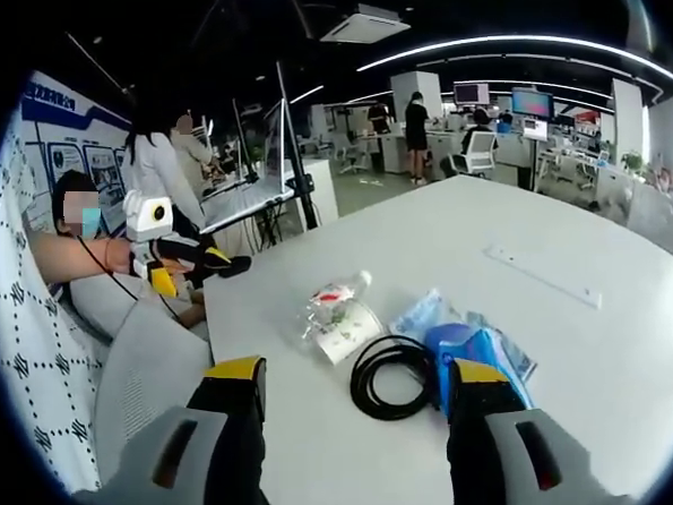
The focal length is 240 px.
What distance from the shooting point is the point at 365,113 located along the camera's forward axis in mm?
4909

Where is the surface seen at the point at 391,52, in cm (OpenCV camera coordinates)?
(101.1, -403.7, 346.1)

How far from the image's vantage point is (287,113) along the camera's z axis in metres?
0.63

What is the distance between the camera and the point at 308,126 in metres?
5.00

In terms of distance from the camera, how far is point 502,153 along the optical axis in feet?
11.46

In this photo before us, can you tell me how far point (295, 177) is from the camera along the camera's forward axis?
29.21 inches

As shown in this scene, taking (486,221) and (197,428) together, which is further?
(486,221)

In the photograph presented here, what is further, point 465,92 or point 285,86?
point 465,92

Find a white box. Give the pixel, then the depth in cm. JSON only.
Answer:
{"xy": [352, 327], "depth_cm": 30.1}

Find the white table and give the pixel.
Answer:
(569, 356)

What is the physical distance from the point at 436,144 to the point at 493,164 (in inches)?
39.88

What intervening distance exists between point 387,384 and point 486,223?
53.4 cm

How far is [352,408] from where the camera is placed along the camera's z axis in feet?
0.82

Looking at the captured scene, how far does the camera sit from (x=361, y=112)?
4903 mm

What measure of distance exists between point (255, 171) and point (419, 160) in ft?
9.16

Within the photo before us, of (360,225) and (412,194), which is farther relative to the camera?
(412,194)

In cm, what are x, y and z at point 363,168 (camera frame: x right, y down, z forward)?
(55.2, -177.4, 479.0)

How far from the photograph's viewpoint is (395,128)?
4125 millimetres

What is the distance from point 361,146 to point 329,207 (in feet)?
10.64
